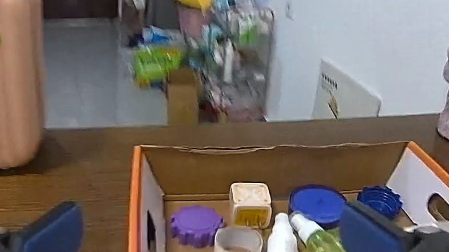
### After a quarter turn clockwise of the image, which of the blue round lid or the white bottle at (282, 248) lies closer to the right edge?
the blue round lid

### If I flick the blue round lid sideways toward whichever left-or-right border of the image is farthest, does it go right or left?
left

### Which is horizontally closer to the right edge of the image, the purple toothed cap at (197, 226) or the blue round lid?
the blue round lid

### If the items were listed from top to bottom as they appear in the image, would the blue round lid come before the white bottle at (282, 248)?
yes

